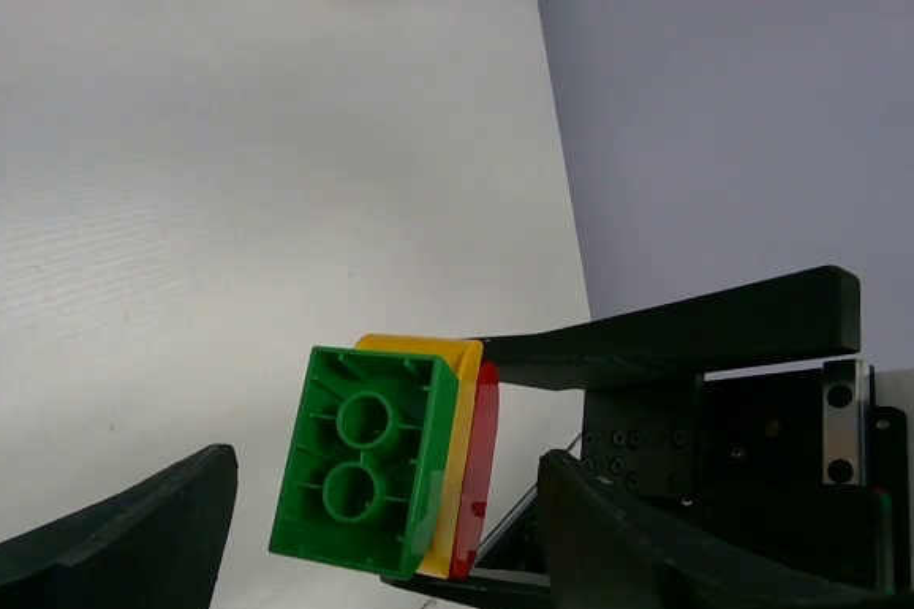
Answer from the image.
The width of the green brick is 3 cm.
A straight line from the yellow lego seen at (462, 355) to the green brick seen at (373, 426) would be 3 cm long.
